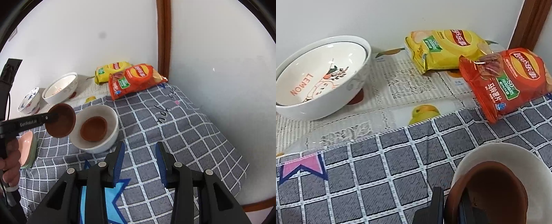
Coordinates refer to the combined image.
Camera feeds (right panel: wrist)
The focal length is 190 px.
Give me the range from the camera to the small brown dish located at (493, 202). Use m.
About 0.113 metres
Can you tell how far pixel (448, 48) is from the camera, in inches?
About 13.6 inches
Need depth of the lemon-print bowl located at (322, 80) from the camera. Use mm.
About 339 millimetres
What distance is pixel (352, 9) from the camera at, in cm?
About 33.9 centimetres
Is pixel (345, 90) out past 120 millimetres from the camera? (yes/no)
Yes
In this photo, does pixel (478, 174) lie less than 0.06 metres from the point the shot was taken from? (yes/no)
No
